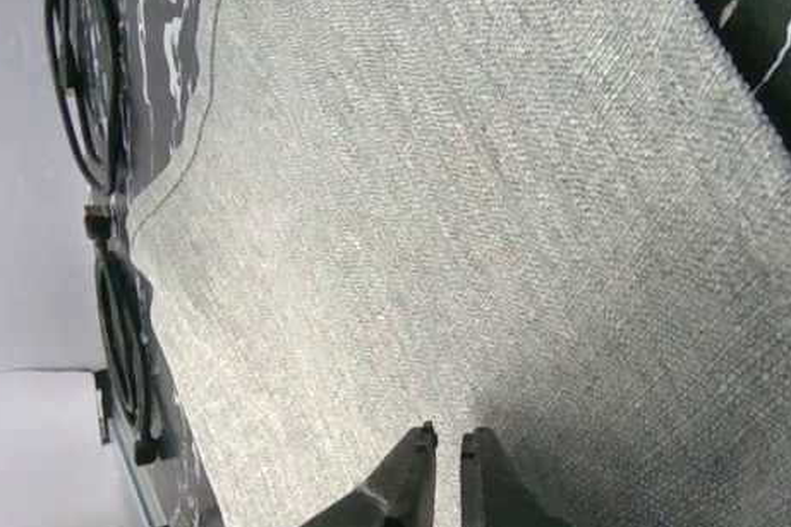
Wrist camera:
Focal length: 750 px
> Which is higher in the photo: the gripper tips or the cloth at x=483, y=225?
The cloth at x=483, y=225.
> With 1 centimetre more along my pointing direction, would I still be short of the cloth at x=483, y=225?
Yes.
